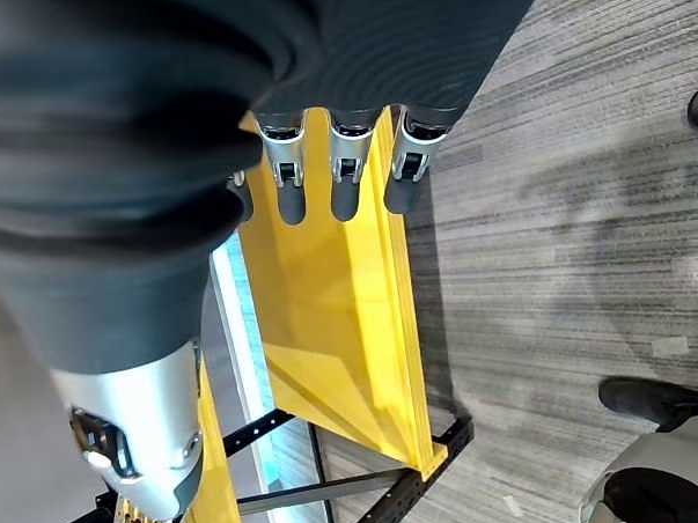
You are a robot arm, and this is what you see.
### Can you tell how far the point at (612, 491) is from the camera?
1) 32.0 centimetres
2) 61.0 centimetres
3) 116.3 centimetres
1) 32.0 centimetres

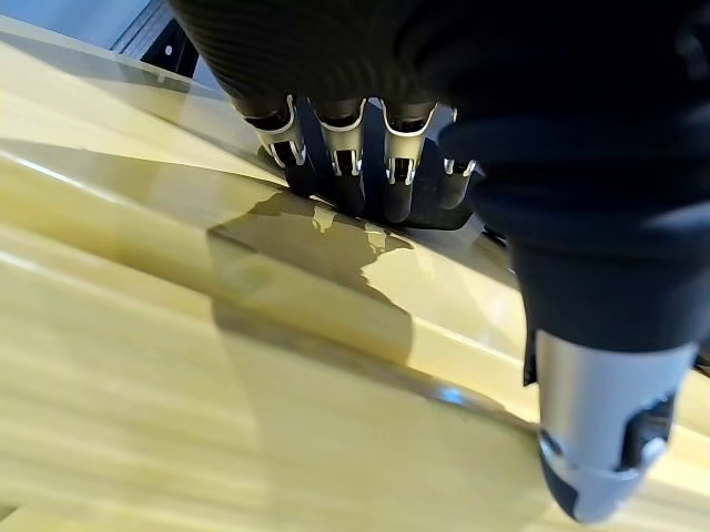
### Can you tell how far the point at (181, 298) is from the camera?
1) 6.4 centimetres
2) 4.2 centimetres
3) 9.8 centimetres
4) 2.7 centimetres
1) 6.4 centimetres

